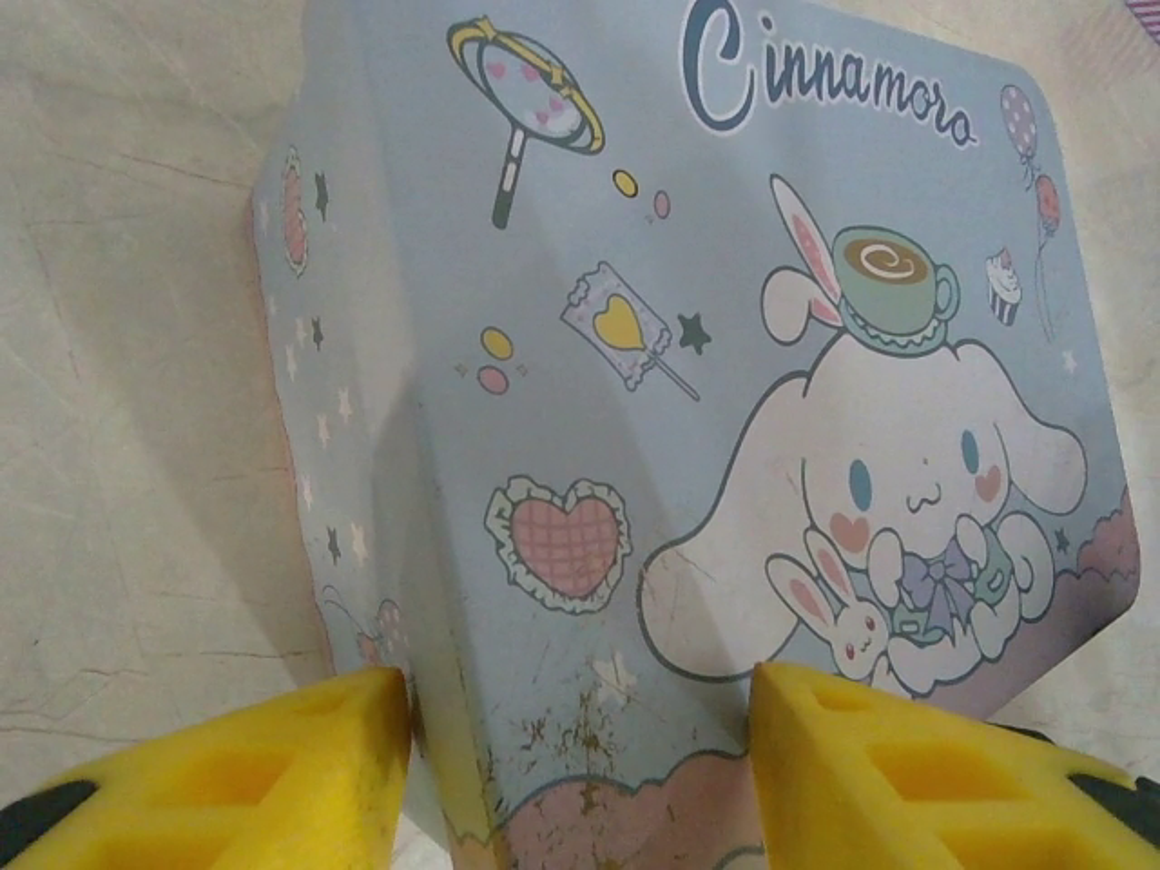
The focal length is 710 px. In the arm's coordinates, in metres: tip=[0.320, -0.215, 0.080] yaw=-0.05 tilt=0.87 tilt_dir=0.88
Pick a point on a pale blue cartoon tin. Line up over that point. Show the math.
Pale blue cartoon tin: pixel (725, 363)
Where the gripper would land: (575, 706)
Gap right in the image ≈ 0.017 m
Gap up in the image ≈ 0.046 m
Image right, in the arm's axes = (cos(yaw), sin(yaw)) = (cos(-0.05), sin(-0.05)) = (0.999, -0.050)
Image up, in the arm's axes = (-sin(yaw), cos(yaw)) = (0.050, 0.999)
Move = gap right * image right + gap up * image up = 0.017 * (0.999, -0.050) + 0.046 * (0.050, 0.999) = (0.019, 0.045) m
New position = tip + move = (0.320, -0.215) + (0.019, 0.045) = (0.339, -0.170) m
Distance to move = sqrt(0.019^2 + 0.045^2) = 0.049 m
Lined up before moving (within 0.02 m)? 0.049 >= 0.02, so no
